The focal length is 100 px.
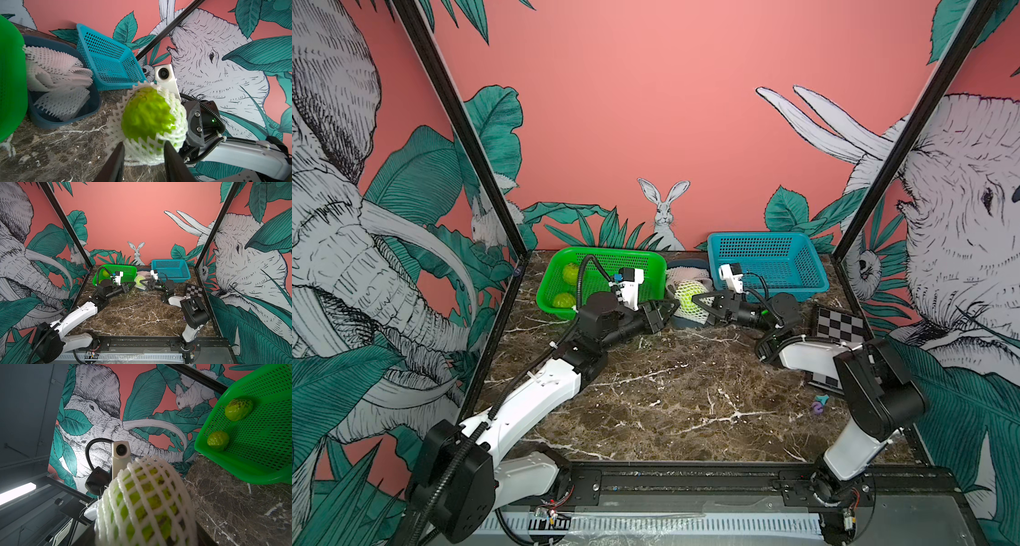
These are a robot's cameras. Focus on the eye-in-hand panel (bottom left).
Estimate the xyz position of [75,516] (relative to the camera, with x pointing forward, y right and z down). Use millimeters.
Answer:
(747, -507, 405)

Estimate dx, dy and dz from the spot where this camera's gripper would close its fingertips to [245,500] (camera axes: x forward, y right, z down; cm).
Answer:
(17.6, 27.0, 5.6)

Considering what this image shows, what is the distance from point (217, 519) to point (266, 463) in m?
0.196

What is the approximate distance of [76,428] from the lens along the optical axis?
67.2 cm

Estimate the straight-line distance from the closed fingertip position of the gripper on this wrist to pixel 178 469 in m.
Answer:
0.649

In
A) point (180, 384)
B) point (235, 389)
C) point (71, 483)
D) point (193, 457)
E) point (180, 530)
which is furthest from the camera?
point (71, 483)

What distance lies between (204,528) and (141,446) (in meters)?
0.506

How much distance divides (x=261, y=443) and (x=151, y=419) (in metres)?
0.494

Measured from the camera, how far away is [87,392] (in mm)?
624

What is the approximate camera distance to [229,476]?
347 millimetres

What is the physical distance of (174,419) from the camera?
634 mm

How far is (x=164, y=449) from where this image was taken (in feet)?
2.230

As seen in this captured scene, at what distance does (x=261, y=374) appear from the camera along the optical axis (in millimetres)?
282

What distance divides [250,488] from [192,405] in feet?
1.635

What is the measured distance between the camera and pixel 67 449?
71.1 centimetres

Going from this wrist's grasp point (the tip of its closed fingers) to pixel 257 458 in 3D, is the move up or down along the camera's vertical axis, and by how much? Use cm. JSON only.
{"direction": "up", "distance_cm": 4.9}

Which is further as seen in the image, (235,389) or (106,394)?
(106,394)

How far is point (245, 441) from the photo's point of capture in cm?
33.9

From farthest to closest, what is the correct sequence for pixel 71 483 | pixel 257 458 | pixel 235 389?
pixel 71 483
pixel 235 389
pixel 257 458

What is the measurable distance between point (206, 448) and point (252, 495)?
0.643 feet

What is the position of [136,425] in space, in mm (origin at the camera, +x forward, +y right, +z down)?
(658, -54, -194)

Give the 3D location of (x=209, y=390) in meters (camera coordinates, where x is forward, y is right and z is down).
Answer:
(0.591, 0.373, -0.362)

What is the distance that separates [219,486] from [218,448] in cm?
13.5

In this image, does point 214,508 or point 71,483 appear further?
point 71,483

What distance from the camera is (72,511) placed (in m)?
0.769

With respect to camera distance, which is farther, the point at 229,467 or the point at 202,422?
the point at 202,422

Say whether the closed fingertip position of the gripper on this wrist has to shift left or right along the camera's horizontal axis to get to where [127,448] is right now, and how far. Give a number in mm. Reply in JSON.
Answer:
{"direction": "left", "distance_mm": 36}
